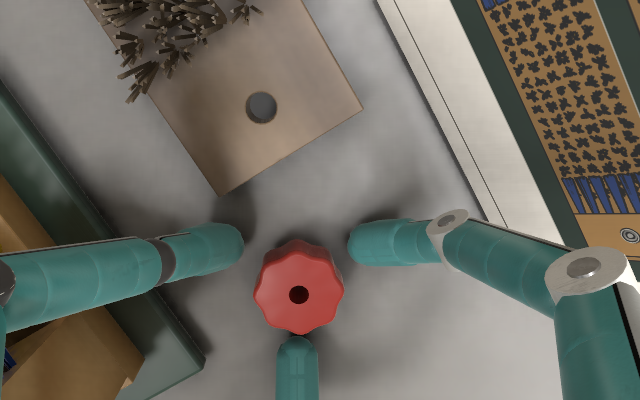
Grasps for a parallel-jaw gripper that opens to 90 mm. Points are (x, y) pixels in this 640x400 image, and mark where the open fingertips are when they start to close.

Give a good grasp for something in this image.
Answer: [[227, 276], [370, 275]]

